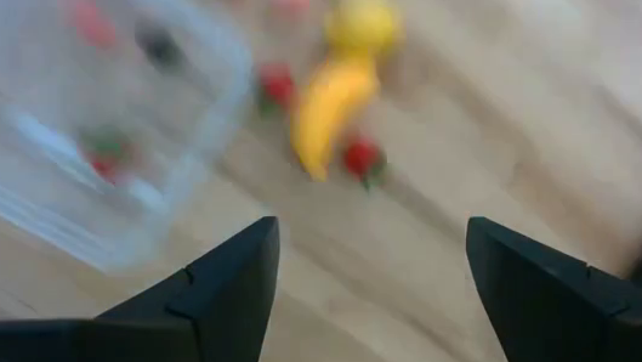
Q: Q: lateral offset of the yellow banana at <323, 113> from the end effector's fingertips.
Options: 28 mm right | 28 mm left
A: 28 mm left
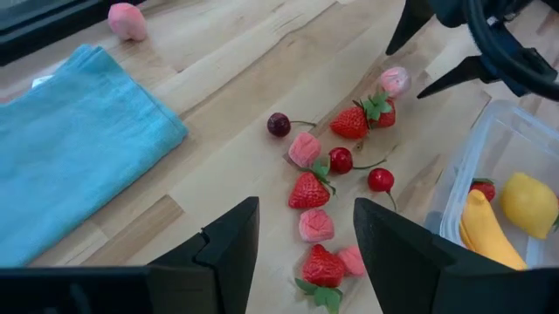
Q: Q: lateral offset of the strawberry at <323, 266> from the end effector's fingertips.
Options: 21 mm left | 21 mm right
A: 21 mm right
